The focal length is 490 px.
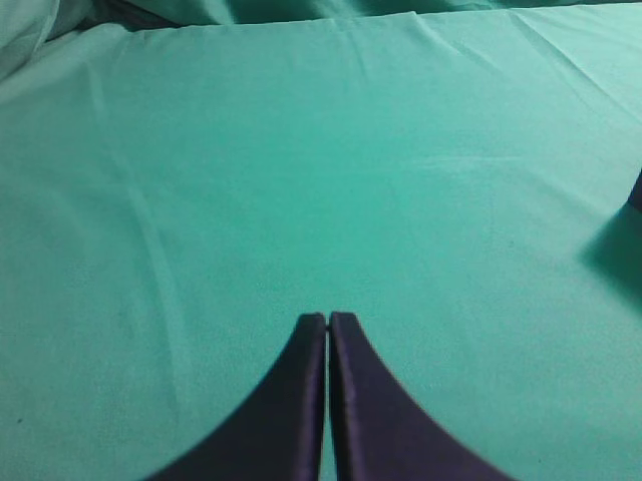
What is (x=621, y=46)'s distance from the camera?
53.3 cm

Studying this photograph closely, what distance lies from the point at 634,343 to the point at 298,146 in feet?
0.884

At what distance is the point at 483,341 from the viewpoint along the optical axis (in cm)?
26.6

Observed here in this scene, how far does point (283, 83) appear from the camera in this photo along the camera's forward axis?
1.614ft

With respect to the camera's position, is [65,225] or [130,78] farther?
[130,78]

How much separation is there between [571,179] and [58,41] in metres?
0.548

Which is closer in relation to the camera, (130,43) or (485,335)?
(485,335)

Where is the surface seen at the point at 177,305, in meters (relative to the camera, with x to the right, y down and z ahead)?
(-0.086, 0.048, 0.295)

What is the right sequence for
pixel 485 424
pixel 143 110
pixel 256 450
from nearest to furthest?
pixel 256 450 < pixel 485 424 < pixel 143 110

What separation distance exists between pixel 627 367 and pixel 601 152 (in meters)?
0.202

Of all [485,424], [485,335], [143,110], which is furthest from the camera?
[143,110]

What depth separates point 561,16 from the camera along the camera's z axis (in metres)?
0.593

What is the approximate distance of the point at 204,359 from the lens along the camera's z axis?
0.267 m

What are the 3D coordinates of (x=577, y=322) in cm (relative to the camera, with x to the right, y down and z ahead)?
(14.1, 5.4, 27.3)

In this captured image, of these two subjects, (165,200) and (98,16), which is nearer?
(165,200)

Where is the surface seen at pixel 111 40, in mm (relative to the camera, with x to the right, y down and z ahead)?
(-243, -214, 579)

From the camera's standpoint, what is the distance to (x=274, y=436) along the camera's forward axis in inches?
2.72

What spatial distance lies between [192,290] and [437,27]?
1.428 ft

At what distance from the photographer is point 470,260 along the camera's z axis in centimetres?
31.1

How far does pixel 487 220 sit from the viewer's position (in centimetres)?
33.6

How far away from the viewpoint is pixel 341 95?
0.471 meters

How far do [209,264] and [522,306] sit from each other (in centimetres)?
19.2

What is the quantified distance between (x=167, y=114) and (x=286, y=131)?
0.390ft
